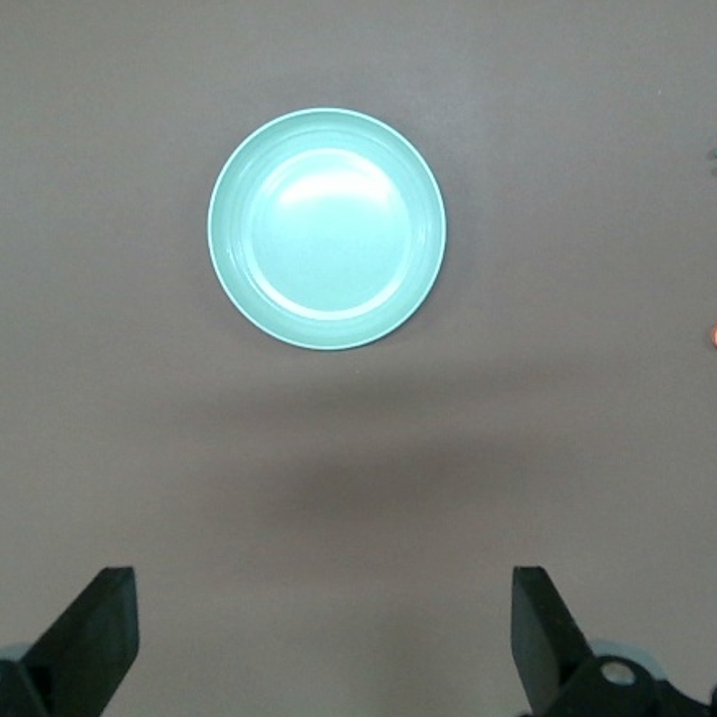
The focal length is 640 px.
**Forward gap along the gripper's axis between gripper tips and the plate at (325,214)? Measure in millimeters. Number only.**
389

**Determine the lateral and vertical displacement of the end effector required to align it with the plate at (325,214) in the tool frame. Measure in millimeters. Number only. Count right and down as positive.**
[-25, -136]

